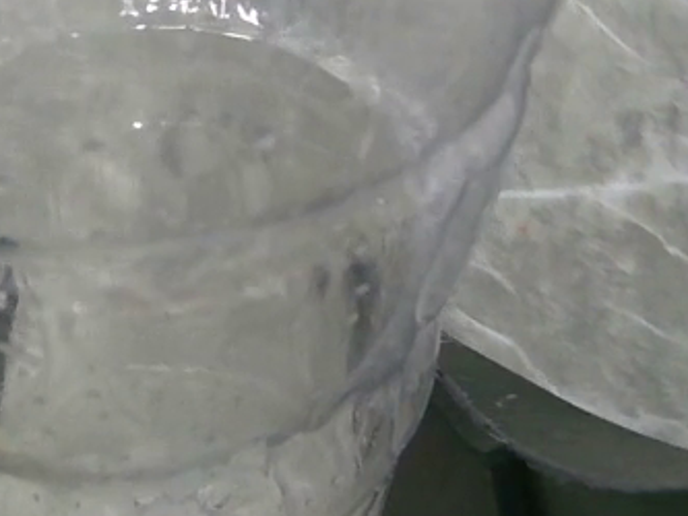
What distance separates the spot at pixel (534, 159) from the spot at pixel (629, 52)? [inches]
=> 2 inches
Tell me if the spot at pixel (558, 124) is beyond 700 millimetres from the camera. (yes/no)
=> No
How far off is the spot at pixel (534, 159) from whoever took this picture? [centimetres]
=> 28 centimetres
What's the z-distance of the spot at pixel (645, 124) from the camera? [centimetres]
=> 28 centimetres
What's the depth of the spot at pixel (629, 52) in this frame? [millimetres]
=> 284 millimetres
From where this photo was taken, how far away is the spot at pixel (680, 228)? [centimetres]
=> 27 centimetres
